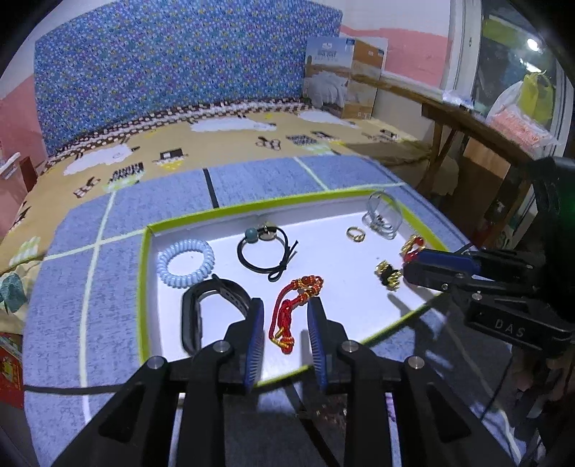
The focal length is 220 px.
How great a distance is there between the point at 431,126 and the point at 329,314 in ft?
4.273

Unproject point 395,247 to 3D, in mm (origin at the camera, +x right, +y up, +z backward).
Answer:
(127, 0, -231)

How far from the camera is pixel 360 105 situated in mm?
1075

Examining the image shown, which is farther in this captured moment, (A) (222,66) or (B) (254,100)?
(B) (254,100)

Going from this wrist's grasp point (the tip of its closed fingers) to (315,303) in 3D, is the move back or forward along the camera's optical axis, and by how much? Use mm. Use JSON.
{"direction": "back", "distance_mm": 18}

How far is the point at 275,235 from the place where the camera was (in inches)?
8.65

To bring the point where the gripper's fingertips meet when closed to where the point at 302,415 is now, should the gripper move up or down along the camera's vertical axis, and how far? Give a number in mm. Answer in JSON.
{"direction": "down", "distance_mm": 73}

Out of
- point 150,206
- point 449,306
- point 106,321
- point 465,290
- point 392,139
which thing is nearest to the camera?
point 465,290

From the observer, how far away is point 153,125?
78.0cm

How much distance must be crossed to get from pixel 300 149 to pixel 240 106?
73.2 centimetres

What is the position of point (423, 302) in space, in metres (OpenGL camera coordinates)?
(0.135, -0.054, -0.179)

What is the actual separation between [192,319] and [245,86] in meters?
1.384

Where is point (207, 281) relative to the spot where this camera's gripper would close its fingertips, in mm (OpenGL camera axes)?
(-57, 9, -26)

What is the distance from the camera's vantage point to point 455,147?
84.1 centimetres

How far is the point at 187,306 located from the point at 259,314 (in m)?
0.064

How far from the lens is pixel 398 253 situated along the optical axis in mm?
224

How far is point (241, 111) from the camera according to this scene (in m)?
0.983

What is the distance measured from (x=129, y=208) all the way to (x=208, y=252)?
15.5 centimetres

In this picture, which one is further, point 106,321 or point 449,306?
point 449,306

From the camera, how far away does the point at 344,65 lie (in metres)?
0.867

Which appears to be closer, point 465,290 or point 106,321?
point 465,290

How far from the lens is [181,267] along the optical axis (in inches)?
7.24

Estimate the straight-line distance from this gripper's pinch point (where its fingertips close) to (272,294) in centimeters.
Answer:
4.6

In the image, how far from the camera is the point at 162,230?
0.599 ft

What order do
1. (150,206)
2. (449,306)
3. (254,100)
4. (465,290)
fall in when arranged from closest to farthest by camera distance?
(465,290) < (449,306) < (150,206) < (254,100)

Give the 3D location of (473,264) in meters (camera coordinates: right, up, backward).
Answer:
(0.149, -0.014, -0.127)

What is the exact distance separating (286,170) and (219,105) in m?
1.045
